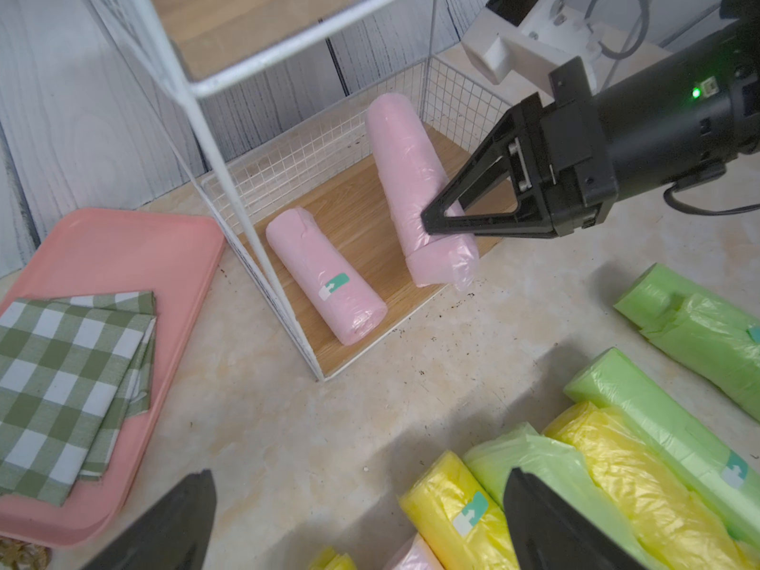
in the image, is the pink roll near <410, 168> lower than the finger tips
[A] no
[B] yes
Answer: [A]
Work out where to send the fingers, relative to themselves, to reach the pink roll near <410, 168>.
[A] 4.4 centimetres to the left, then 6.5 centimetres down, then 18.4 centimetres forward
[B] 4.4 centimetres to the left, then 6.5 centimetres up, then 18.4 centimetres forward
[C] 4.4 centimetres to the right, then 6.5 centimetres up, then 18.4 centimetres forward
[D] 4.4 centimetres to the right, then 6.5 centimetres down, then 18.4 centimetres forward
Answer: [C]
